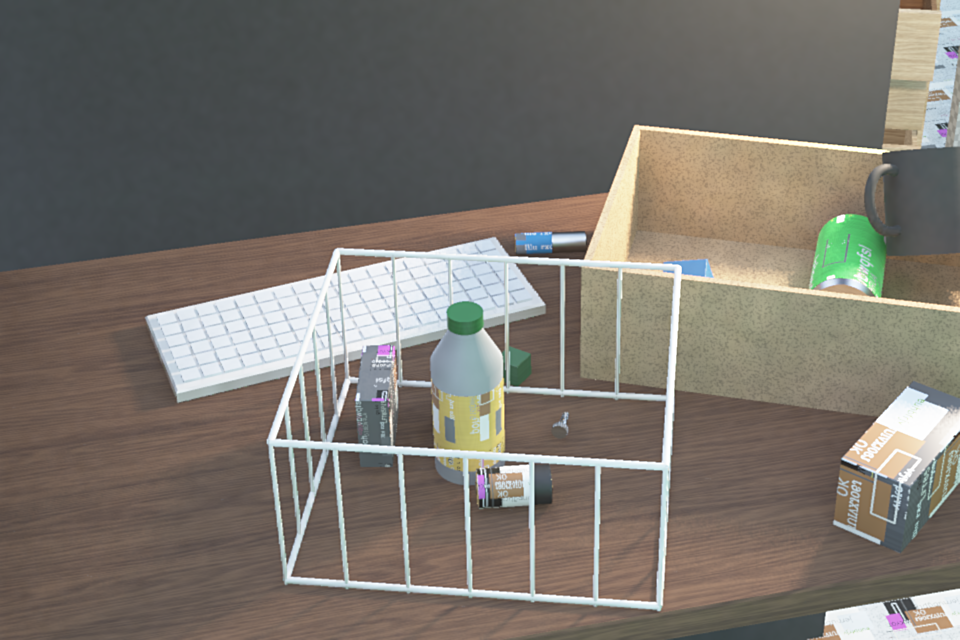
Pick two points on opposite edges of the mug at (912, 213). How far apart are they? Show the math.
Actual size ~ 9.7 cm
Edges: (912, 149), (912, 255)
Size in the image = 255 - 149 = 106 px
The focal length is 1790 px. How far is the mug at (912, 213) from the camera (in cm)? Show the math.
Depth = focal length * actual size / size in the image = 1790 * 9.7 / 106 = 163.8 cm
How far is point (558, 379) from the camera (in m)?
1.62
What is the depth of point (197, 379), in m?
1.61
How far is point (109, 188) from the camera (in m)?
1.96
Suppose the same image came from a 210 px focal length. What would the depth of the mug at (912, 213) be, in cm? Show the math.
Depth = focal length * actual size / size in the image = 210 * 9.7 / 106 = 19.2 cm
